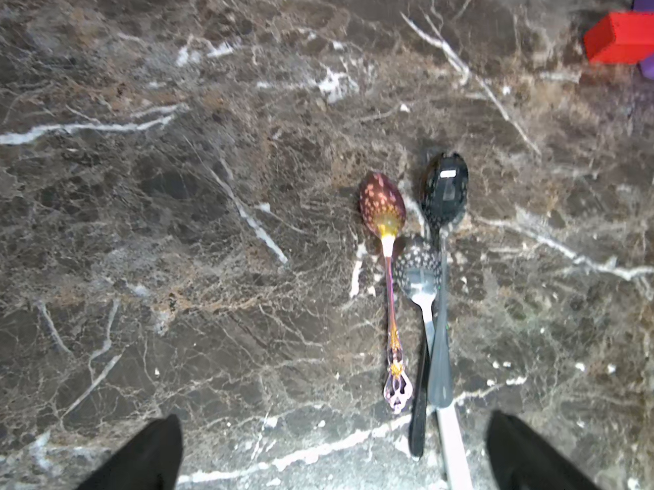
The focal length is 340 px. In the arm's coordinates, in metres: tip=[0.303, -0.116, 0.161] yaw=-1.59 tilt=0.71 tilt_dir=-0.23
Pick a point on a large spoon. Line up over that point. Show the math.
Large spoon: at (383, 204)
Where the gripper would land: (292, 364)
Error right in the image ≈ 0.065 m
Error up in the image ≈ 0.107 m
Image right, in the arm's axes = (cos(yaw), sin(yaw)) = (cos(-1.59), sin(-1.59)) = (-0.019, -1.000)
Image up, in the arm's axes = (-sin(yaw), cos(yaw)) = (1.000, -0.019)
Move = error right * image right + error up * image up = 0.065 * (-0.019, -1.000) + 0.107 * (1.000, -0.019) = (0.106, -0.067) m
Goal = tip + move = (0.303, -0.116) + (0.106, -0.067) = (0.409, -0.183) m
Length of the move = sqrt(0.106^2 + (-0.067)^2) = 0.125 m
Already lined up (within 0.02 m)? 0.125 >= 0.02, so no
